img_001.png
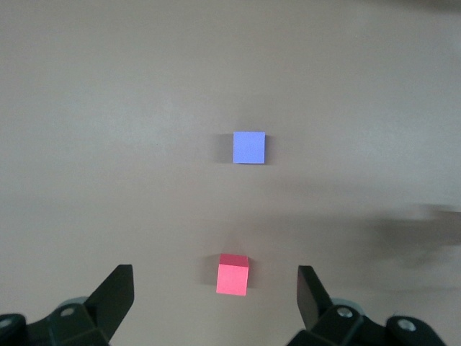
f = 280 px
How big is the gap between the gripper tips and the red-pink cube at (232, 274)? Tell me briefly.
419 millimetres, roughly.
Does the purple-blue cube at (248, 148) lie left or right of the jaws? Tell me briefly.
Right, I think.
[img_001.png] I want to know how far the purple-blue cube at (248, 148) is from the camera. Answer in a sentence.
It's about 539 millimetres away.
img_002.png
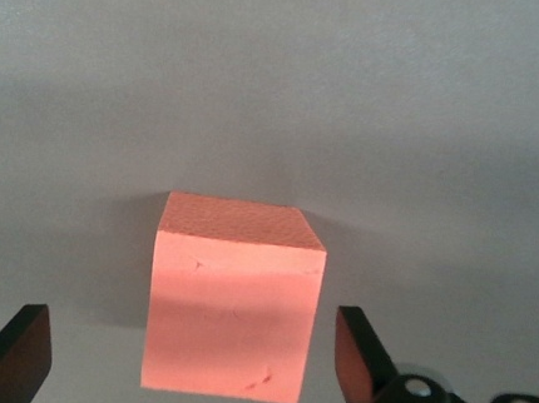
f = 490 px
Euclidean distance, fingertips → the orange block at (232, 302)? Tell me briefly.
Around 17 millimetres to the orange block at (232, 302).
